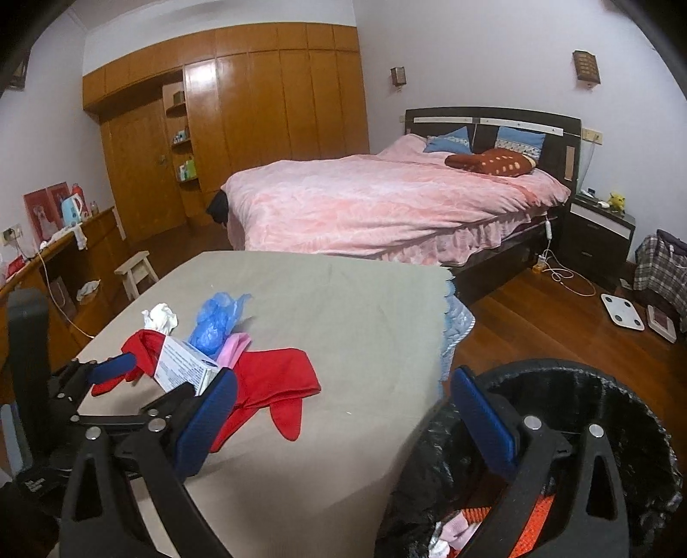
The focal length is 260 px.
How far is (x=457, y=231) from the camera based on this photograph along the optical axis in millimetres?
862

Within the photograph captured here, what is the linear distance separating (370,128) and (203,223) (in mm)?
2563

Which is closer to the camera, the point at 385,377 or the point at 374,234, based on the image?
the point at 385,377

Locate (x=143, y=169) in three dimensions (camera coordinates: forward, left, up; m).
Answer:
(2.422, 2.628, 1.615)

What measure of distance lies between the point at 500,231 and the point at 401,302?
3.025 feet

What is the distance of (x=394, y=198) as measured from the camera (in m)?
0.79

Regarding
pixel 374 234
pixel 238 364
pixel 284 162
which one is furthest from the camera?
pixel 284 162

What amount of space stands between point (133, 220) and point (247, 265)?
3535 millimetres

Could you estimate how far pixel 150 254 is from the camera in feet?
7.53

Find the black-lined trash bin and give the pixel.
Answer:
[601,386]

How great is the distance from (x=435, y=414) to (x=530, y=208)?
1.32 m

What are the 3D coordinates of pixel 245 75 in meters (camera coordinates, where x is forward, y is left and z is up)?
(2.121, 1.137, 2.523)

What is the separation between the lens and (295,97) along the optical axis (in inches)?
100.64

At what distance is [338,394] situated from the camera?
23.9 centimetres

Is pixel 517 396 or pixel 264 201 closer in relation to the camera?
pixel 517 396

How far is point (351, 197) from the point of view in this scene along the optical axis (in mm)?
777

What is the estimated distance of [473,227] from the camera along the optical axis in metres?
0.90

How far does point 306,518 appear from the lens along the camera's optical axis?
0.455 ft
